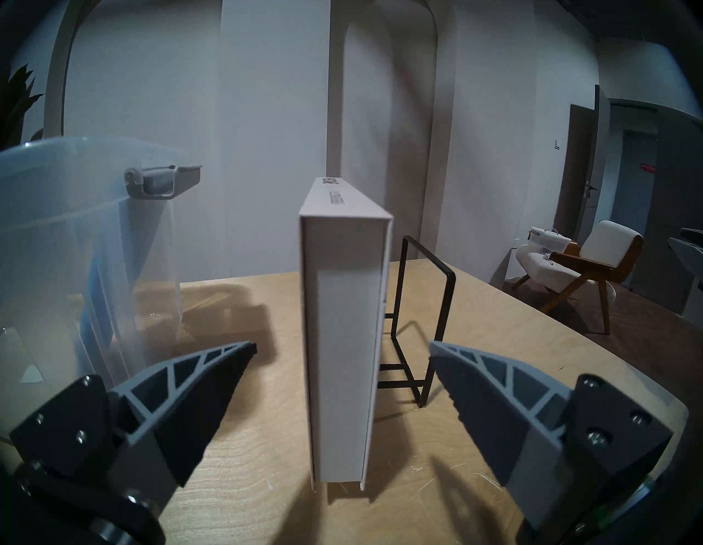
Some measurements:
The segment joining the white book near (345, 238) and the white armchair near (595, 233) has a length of 266.5 centimetres.
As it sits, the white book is 19.8 centimetres tall.
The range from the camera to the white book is 9.0 centimetres.
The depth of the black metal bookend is 27.3 centimetres.
